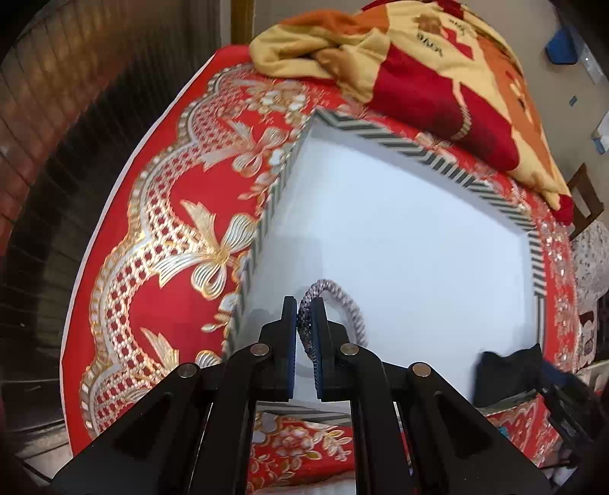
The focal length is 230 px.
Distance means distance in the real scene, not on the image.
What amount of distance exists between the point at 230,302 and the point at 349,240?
98 mm

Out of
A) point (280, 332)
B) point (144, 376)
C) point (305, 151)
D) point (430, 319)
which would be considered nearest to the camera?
point (280, 332)

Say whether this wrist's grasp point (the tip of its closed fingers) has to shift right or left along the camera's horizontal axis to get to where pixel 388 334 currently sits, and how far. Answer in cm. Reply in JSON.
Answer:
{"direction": "right", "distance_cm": 6.4}

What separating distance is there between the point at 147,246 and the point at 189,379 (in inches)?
5.20

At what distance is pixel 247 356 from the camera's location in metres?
0.075

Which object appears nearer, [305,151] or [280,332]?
[280,332]

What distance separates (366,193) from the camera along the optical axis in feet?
0.645

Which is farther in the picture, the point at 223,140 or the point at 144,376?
the point at 223,140

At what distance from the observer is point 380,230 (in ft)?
0.611

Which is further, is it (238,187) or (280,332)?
(238,187)

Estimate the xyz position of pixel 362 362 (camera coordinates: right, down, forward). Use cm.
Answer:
(2.1, 3.9, 7.3)

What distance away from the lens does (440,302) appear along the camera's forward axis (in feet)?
0.569

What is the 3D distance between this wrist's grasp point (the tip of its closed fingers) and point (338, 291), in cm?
3.6

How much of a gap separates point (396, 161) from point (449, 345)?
0.592 ft

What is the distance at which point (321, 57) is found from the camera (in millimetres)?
238

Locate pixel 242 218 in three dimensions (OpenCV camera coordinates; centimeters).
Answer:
(-4.5, -2.4, 17.4)

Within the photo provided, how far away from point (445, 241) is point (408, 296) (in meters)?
0.074

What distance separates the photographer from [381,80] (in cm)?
21.8

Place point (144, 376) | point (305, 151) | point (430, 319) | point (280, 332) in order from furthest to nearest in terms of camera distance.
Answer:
point (305, 151), point (430, 319), point (144, 376), point (280, 332)

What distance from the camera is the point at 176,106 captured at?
8.30 inches

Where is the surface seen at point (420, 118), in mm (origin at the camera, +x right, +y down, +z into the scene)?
(151, -166, 237)

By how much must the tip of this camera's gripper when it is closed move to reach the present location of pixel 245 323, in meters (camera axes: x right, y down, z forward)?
(-0.036, 0.014, 0.015)

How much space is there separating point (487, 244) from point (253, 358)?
0.881 feet

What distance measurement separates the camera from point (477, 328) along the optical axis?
6.73 inches

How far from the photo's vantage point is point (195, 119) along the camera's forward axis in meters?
0.204

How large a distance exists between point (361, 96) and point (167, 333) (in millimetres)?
318

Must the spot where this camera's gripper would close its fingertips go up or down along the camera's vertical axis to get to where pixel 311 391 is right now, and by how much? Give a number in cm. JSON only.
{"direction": "down", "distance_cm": 6.0}
